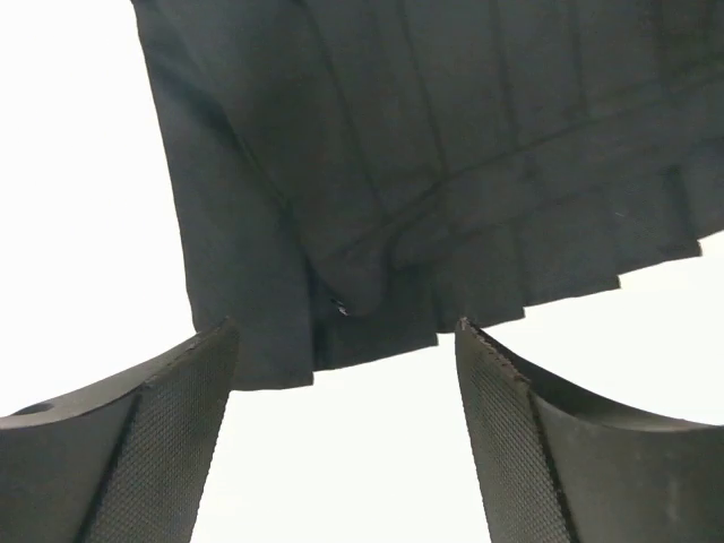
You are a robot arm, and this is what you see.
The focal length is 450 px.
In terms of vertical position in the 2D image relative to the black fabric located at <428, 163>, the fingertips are further down.
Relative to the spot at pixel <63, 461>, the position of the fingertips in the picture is higher.
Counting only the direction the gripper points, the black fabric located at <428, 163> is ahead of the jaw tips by 11 cm.
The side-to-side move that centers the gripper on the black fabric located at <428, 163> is 4 cm right.
